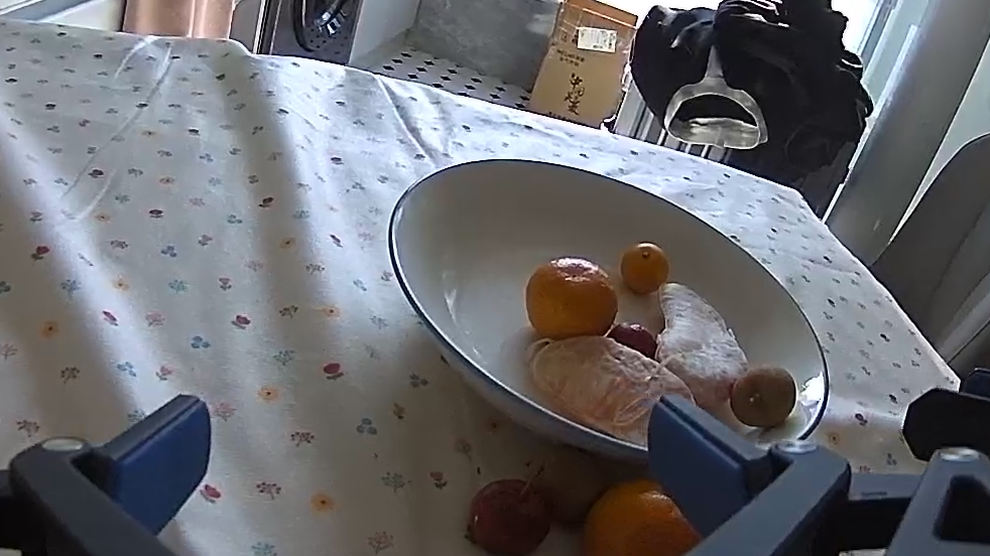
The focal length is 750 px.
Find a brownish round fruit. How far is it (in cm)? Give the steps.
Pixel: (572, 298)
Endpoints: (525, 298), (617, 298)
Span in pixels = 617 - 525 = 92 px
Actual span ≈ 3.8 cm
Distance from the camera = focal length · actual span / span in pixels = 750 · 3.8 / 92 = 31.0 cm
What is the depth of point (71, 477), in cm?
8.7
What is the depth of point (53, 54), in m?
0.447
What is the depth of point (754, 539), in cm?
6.9
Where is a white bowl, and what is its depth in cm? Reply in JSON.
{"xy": [471, 230], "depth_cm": 35.3}
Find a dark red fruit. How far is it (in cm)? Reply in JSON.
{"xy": [510, 516], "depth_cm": 22.2}
